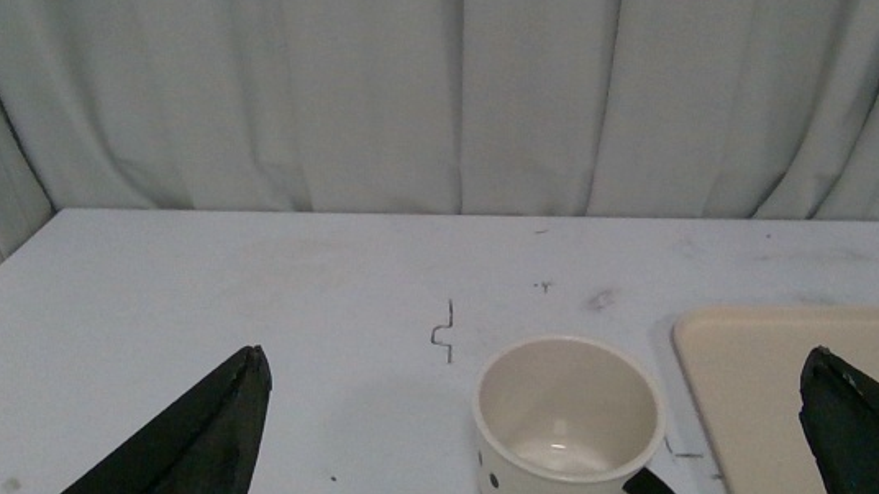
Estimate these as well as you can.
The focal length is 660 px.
Question: Would a gripper nudging the handle near (646, 488) straight to the image's closest side edge push it right or left?
Answer: right

Question: Is the handle near (646, 488) lost if only the right half of the frame is kept?
Answer: no

